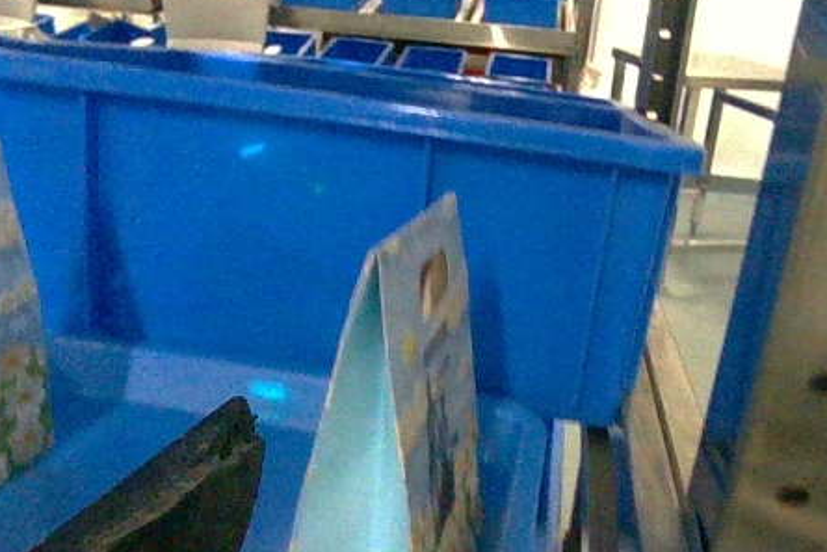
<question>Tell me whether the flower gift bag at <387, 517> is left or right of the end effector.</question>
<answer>left</answer>
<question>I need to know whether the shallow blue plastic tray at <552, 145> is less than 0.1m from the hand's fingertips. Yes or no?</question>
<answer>no</answer>
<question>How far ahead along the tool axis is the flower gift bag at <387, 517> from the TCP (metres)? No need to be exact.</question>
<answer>0.09m</answer>
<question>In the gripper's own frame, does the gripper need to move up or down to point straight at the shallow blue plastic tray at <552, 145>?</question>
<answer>down</answer>
